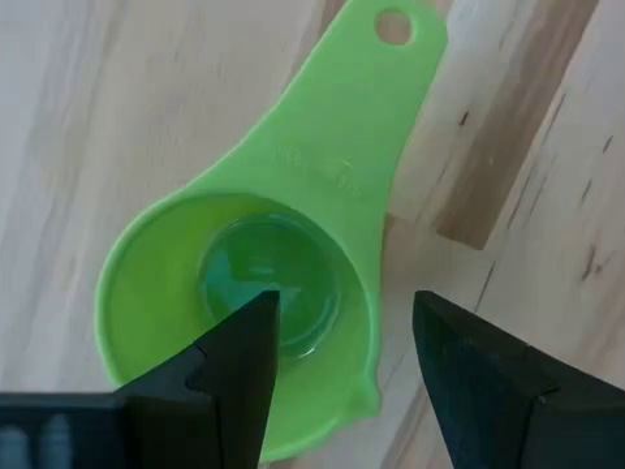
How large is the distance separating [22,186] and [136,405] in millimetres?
165

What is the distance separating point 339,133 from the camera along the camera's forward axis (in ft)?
0.356

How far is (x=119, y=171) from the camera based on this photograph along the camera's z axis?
0.526ft

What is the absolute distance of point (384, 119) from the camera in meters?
0.109

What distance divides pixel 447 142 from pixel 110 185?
0.127 meters

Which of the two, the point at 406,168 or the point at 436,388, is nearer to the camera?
the point at 436,388

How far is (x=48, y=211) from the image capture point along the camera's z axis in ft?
0.543

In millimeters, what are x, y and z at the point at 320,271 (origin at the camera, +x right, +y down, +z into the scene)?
(3, 13, 153)

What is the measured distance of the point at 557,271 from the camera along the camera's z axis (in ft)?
0.497

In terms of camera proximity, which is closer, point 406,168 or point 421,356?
point 421,356

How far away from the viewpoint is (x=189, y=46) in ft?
0.495

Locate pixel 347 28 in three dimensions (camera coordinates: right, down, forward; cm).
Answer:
(0.9, -5.4, 11.0)

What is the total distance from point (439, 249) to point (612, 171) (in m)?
0.064

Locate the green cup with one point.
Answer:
[240,298]

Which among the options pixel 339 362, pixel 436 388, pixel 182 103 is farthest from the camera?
pixel 182 103

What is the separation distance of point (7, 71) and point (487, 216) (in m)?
0.187

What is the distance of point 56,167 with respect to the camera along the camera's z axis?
162 mm

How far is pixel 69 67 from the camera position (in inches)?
6.14
